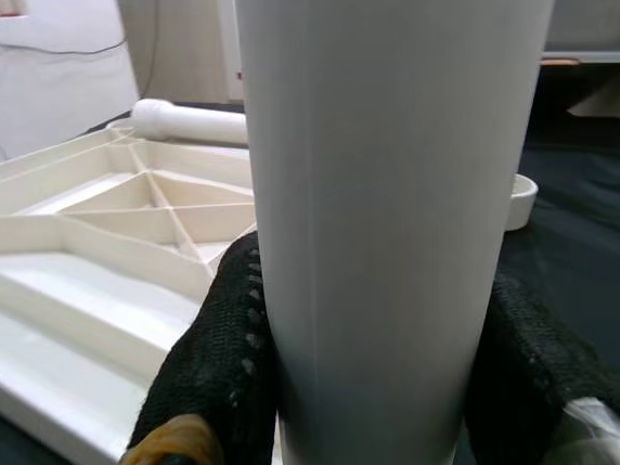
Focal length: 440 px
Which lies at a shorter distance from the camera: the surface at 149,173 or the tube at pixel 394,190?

the tube at pixel 394,190

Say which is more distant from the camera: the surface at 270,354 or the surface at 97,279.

the surface at 97,279

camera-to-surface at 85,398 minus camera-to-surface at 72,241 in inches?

-4.7 inches

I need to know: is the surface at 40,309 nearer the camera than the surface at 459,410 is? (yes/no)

no

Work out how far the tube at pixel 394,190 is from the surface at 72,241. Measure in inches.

14.1 inches

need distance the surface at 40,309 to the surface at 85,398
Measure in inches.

3.0 inches

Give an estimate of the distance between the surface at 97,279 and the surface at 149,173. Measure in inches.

6.0 inches

